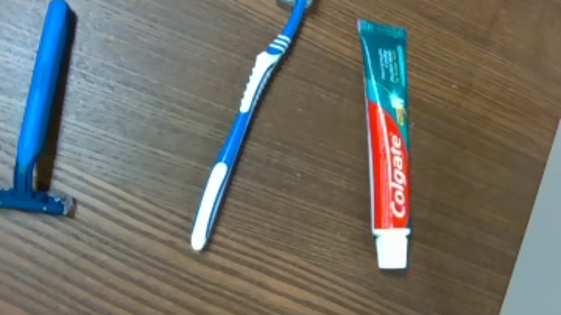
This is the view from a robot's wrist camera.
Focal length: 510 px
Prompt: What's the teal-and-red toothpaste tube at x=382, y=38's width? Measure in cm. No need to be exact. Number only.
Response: 2

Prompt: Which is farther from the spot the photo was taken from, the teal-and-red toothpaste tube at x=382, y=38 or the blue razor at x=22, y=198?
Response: teal-and-red toothpaste tube

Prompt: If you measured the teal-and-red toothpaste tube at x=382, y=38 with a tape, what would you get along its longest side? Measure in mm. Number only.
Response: 142

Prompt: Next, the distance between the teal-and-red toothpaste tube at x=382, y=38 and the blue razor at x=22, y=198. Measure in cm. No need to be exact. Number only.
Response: 21

